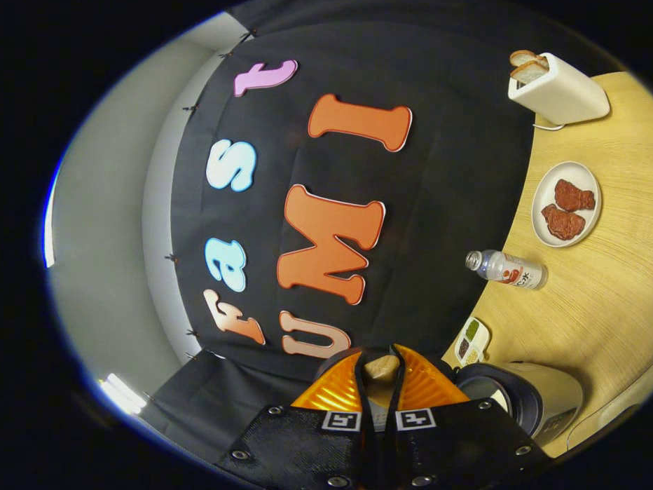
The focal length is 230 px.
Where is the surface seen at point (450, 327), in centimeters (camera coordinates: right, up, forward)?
(42.7, -33.9, 65.4)

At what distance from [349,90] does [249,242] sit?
64.3 centimetres

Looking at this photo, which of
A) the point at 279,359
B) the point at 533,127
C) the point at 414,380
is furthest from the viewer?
the point at 279,359

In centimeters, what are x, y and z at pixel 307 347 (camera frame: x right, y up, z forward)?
(-10.0, -49.3, 87.3)

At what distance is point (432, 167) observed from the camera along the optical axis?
20.60 inches

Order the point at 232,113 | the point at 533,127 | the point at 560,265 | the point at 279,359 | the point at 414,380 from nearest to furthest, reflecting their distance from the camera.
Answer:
the point at 414,380
the point at 560,265
the point at 533,127
the point at 232,113
the point at 279,359

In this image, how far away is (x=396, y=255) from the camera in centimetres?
62.4

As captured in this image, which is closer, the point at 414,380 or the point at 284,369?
the point at 414,380

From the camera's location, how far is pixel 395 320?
0.696 metres

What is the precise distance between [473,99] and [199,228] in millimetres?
1100

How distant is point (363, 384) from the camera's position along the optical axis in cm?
9.6

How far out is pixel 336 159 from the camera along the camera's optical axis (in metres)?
0.589

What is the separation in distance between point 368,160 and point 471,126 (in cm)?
32.8

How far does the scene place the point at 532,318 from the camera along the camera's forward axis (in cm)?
30.6

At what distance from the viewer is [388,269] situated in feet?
2.109

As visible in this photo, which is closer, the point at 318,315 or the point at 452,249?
the point at 452,249

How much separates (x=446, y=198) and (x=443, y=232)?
11.2 centimetres

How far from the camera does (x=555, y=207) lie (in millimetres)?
283

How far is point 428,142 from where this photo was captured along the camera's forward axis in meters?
0.505

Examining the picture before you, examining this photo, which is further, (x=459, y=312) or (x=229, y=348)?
(x=229, y=348)

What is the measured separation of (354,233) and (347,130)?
1.106 feet

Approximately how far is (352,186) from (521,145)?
54.8 cm

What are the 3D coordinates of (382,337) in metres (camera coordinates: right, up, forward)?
(0.190, -0.386, 0.737)
